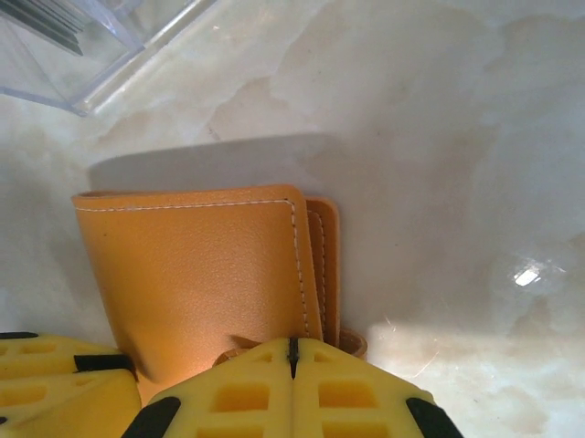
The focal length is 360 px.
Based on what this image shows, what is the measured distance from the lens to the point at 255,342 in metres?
0.097

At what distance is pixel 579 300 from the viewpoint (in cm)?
8.7

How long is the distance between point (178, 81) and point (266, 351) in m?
0.073

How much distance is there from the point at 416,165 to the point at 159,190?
7.4 centimetres

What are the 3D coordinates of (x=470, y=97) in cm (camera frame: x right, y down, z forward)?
(3.9, -2.8, 7.9)

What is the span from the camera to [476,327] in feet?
0.317

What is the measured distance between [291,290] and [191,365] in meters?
0.043

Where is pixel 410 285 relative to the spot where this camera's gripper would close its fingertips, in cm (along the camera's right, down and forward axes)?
(3.1, -1.8, 0.4)

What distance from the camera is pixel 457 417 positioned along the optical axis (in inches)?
4.26

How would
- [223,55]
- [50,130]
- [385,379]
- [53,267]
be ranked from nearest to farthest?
[385,379] → [223,55] → [50,130] → [53,267]

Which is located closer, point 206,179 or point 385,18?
point 385,18

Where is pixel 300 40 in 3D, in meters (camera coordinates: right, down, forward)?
(0.002, -0.043, 0.084)

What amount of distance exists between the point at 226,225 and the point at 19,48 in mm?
85

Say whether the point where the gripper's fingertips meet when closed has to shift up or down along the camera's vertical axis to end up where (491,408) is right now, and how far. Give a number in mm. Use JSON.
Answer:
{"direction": "down", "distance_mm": 19}

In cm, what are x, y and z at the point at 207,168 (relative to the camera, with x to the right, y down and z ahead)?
(-2.4, -1.6, 10.2)

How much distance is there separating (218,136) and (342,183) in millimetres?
36

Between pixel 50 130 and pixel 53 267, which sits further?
pixel 53 267

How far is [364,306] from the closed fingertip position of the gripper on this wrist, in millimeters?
25

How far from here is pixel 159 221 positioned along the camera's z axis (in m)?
0.091

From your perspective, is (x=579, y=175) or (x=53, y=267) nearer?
(x=579, y=175)

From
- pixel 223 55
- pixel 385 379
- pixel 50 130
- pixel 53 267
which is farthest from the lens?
pixel 53 267

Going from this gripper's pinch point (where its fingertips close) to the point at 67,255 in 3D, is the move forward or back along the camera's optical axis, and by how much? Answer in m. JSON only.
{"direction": "forward", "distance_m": 0.036}

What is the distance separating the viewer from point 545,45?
72mm

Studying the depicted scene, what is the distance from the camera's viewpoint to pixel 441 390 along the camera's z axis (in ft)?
0.349

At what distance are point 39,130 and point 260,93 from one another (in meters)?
0.076

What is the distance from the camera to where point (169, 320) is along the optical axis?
0.103 m

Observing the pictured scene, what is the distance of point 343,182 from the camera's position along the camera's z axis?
0.093 meters
